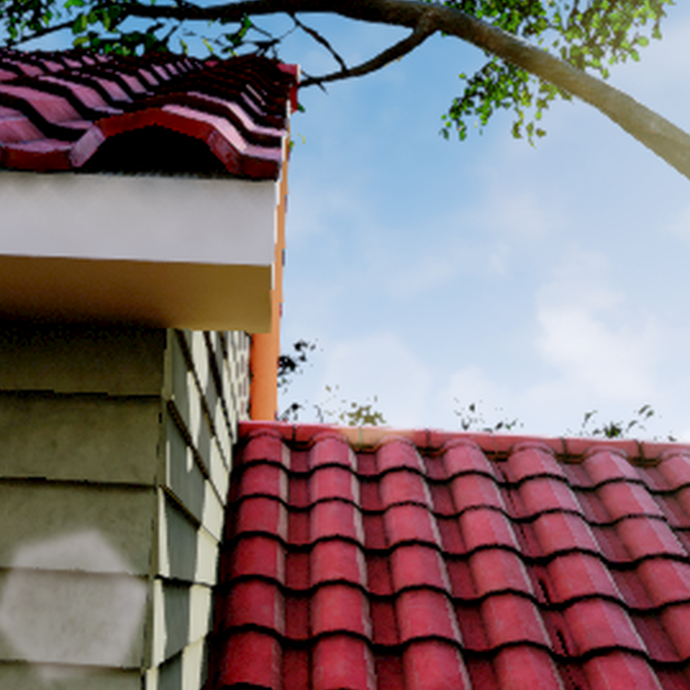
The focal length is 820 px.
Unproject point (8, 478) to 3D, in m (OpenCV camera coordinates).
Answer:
(-0.95, 0.38, 2.18)

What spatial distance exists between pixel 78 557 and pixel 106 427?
1.23ft

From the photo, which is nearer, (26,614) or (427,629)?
(26,614)

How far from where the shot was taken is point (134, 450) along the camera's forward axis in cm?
223

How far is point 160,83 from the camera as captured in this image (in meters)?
4.34

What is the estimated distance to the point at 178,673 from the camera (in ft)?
9.13

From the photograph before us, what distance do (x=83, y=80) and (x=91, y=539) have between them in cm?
180

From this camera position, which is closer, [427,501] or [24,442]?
[24,442]

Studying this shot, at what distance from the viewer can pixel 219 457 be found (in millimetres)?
4523

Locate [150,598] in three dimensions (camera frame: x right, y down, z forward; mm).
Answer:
(-537, 700, 2129)

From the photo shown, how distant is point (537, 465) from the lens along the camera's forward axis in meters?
6.13

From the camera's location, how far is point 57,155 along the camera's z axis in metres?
1.92

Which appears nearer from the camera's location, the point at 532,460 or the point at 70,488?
the point at 70,488

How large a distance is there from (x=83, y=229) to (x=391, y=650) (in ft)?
11.0

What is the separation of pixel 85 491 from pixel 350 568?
2.97m

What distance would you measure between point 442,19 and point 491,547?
1135cm

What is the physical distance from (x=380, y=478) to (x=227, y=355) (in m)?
1.91

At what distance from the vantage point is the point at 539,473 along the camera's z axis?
19.7 feet

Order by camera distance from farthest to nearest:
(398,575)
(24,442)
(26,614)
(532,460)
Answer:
1. (532,460)
2. (398,575)
3. (24,442)
4. (26,614)

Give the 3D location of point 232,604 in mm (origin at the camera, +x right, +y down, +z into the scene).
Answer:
(-659, 1513, 4548)

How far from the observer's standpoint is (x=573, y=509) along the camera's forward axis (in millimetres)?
5678

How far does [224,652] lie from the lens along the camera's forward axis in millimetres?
4234

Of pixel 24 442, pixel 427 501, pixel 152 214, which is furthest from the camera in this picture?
pixel 427 501
